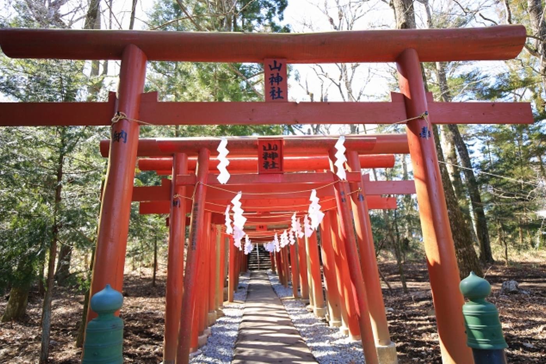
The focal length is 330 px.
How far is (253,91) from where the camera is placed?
12.9 metres

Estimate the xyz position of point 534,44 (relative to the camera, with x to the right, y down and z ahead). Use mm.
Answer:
(7596, -3988, 9609)

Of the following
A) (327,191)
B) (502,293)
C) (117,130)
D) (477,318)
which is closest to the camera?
(477,318)

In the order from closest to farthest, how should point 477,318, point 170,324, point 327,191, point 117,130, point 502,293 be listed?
point 477,318 → point 117,130 → point 170,324 → point 327,191 → point 502,293

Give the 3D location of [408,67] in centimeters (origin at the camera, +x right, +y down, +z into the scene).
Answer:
(165, -140, 404)

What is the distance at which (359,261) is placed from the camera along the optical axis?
5.50 metres

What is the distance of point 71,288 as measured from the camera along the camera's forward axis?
15055 mm

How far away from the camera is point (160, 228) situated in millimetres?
12422

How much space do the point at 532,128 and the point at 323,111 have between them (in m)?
16.3

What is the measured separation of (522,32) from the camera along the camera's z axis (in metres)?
3.91

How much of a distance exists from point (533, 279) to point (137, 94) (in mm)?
15767

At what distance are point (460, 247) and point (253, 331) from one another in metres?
5.69

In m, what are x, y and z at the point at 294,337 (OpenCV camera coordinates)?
(0.54, 3.84, 8.19)

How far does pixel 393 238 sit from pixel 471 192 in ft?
26.4

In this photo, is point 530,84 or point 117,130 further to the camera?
point 530,84

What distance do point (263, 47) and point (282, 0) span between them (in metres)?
10.7

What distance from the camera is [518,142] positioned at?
18359 mm

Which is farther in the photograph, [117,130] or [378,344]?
[378,344]

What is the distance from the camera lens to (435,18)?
37.3 feet

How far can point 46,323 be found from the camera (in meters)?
6.42

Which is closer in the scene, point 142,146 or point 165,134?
point 142,146

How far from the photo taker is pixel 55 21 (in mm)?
8945

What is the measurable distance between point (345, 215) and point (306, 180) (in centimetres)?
113
